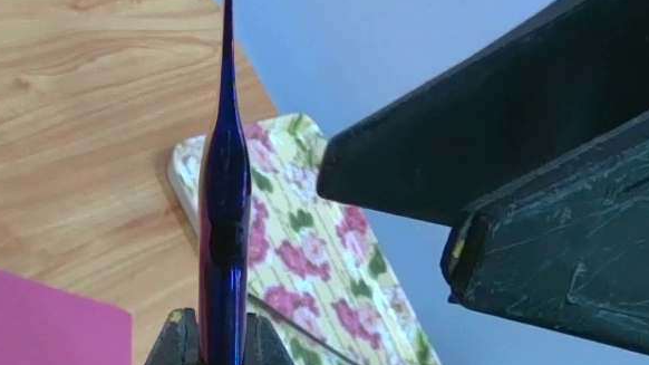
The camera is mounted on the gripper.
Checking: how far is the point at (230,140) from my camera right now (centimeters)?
~9.5cm.

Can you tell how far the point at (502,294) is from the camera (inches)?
~3.4in.

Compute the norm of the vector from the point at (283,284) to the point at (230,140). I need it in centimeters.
~47.5cm.

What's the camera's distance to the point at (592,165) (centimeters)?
~8.9cm.

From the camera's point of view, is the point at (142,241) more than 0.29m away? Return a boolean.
True

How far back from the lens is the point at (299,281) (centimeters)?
~57.8cm.

